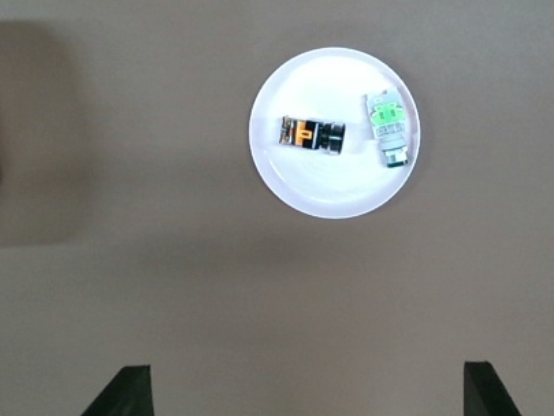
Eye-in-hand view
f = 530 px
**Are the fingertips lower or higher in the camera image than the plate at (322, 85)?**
In the camera image, the fingertips appear lower than the plate at (322, 85).

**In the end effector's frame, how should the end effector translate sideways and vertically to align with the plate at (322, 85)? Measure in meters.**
The gripper should go 0.007 m to the left and 0.114 m up.

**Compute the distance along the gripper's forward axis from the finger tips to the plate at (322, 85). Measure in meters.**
Still 0.428 m.

